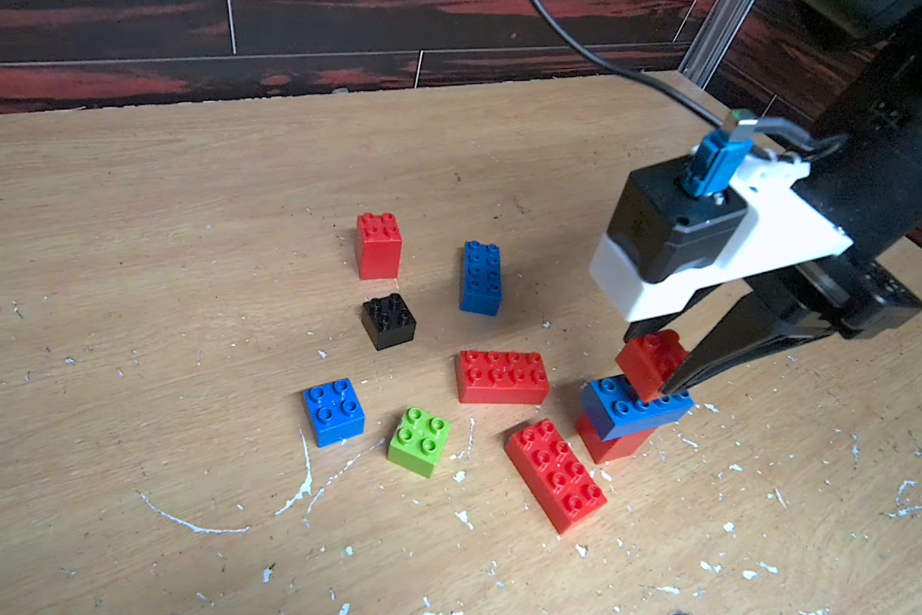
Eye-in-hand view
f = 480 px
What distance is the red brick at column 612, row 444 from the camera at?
32.1 centimetres
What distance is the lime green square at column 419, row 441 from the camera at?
30.7 centimetres
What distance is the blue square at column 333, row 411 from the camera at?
30.9 centimetres
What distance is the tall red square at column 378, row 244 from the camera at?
38.1 centimetres
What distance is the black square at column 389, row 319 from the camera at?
35.7 centimetres
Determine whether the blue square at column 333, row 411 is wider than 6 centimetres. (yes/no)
no
